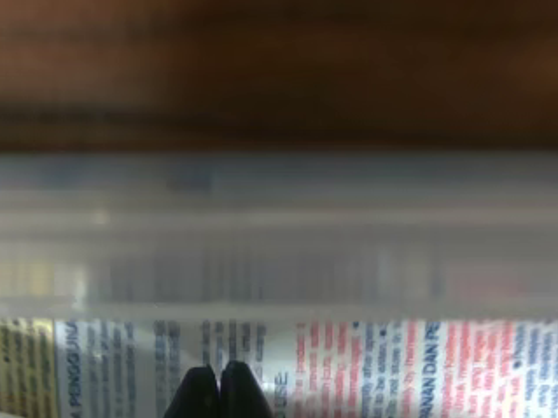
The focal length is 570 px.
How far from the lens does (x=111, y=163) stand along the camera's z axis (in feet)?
0.421

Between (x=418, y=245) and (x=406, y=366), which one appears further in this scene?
(x=418, y=245)

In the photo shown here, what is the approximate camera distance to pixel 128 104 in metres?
0.126

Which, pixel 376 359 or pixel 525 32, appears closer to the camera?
pixel 376 359

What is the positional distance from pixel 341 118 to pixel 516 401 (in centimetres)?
6.6

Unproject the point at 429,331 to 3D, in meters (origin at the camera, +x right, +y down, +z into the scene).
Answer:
(0.027, 0.022, 0.107)

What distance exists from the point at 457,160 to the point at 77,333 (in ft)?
0.295

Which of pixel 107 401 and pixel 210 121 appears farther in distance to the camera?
pixel 210 121

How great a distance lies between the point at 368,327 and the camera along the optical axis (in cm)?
10.6

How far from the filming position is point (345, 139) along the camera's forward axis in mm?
130

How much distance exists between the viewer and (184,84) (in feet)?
0.412

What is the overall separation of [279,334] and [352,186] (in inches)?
1.67

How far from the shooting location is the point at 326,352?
10.7cm

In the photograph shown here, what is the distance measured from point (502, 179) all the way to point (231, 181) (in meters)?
0.061

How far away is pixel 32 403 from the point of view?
0.107 metres

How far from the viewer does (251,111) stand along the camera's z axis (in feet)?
0.419

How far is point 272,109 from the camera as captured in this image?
12.8 cm

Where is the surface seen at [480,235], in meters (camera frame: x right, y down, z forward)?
(0.046, 0.006, 0.137)

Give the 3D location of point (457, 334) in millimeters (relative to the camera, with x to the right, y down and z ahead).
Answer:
(32, 23, 107)
